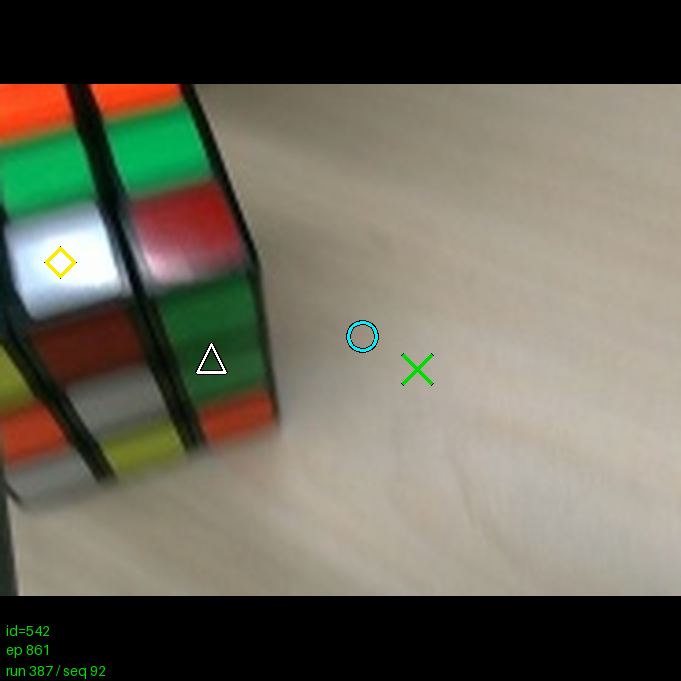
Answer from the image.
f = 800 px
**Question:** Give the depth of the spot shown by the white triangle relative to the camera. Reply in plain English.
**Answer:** In camera coordinates, the spot shown by the white triangle has a depth of 5.4 inches.

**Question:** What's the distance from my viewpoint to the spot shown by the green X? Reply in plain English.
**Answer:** Looking through the camera, the spot shown by the green X is about 7.0 inches away.

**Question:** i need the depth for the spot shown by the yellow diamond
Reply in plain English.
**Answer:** The spot shown by the yellow diamond sits 4.6 inches from the camera.

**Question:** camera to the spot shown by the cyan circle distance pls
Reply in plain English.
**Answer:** The spot shown by the cyan circle lies at roughly 7.1 inches from the camera.

